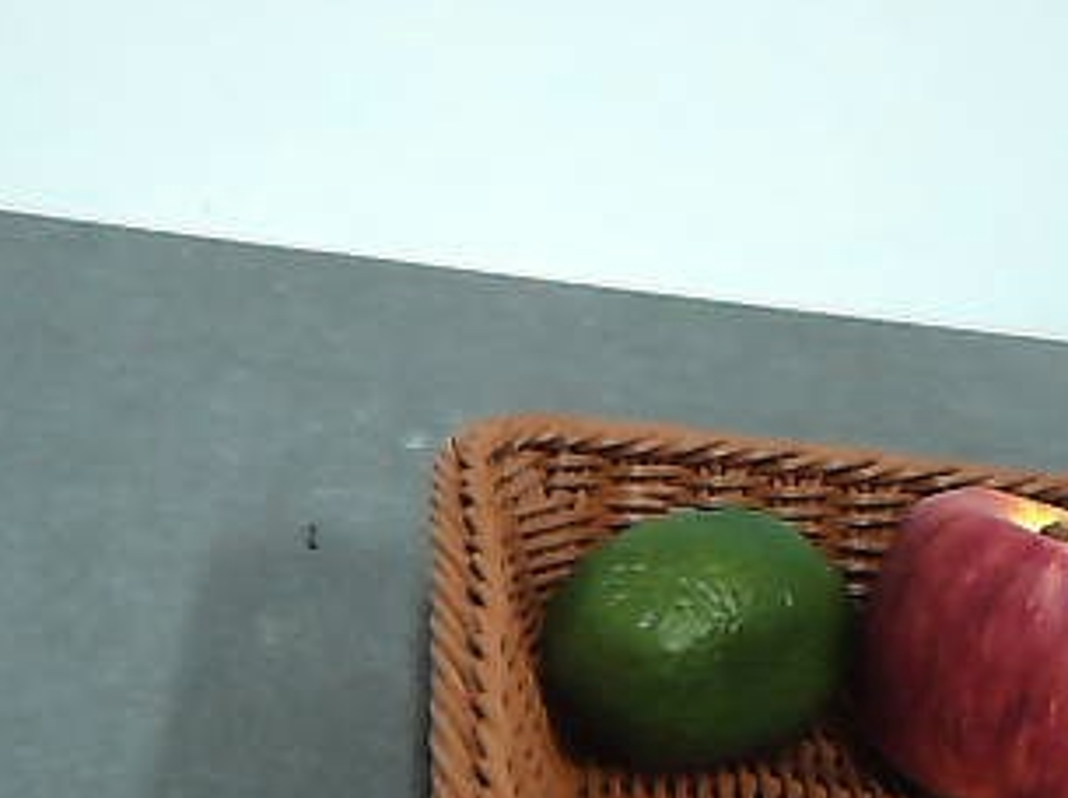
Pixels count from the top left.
> If I'm looking through this camera, how far away is the green fruit?
[A] 13 in [B] 6 in
A
> The green fruit: how wide?
[A] 2 in [B] 3 in
B
